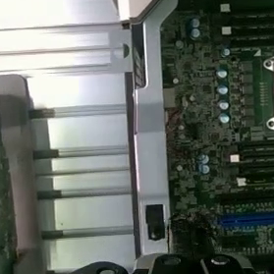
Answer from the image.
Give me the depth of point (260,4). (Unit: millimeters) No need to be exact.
337 mm.
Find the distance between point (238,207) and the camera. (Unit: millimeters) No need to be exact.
360 mm.
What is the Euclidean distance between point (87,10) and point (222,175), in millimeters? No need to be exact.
203 mm.
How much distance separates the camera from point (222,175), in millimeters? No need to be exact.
356 mm.
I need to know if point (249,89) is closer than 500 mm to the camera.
Yes.
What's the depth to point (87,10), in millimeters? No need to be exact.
371 mm.
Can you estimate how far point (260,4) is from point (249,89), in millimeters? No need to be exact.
79 mm.
